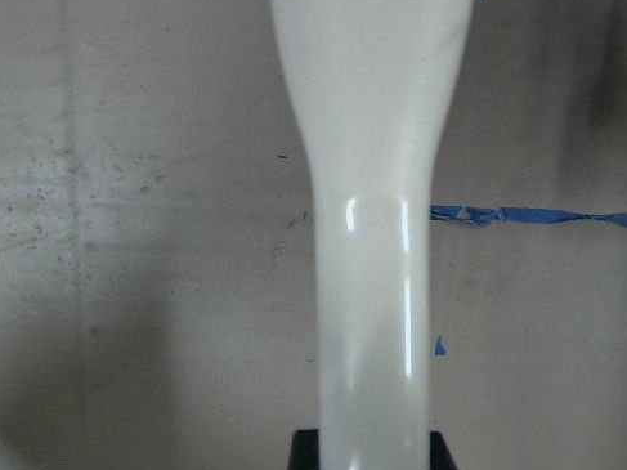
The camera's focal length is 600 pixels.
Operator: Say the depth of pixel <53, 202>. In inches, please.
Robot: Around 15.7 in.
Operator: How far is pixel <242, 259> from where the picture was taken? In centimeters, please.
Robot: Approximately 40.4 cm.
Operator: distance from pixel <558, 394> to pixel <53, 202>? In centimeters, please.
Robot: Estimated: 37.4 cm.
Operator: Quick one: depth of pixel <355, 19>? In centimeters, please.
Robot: 12.3 cm from the camera.
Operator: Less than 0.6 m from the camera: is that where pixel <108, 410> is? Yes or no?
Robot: yes
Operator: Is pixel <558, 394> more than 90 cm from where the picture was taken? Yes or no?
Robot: no
